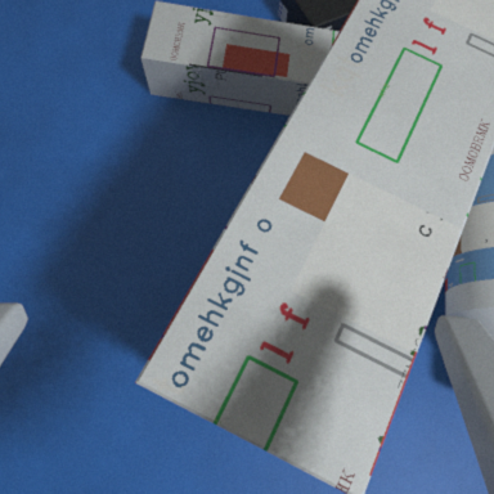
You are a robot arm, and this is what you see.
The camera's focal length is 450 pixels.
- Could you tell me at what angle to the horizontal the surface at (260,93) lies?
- 90 degrees
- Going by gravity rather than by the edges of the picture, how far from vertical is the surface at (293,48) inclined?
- 90 degrees
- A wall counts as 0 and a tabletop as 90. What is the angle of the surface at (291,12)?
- 0 degrees
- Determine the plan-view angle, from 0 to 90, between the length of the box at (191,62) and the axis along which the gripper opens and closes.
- 4 degrees
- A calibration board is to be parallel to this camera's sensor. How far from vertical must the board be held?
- 72 degrees
